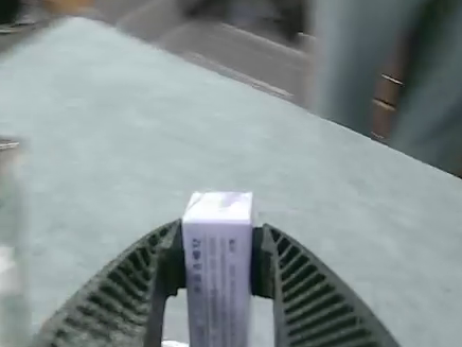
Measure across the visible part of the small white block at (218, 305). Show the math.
Actual size ≈ 1.7 cm
Edges: (188, 305), (250, 305)
Size in pixels = 250 − 188 = 62 px
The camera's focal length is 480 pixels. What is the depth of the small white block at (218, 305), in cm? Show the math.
Distance = focal length × actual size / size in pixels = 480 × 1.7 / 62 = 13.2 cm
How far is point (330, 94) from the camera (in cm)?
83.8
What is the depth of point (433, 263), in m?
0.413
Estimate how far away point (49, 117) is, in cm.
57.0
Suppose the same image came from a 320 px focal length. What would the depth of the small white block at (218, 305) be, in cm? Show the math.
Distance = focal length × actual size / size in pixels = 320 × 1.7 / 62 = 8.8 cm
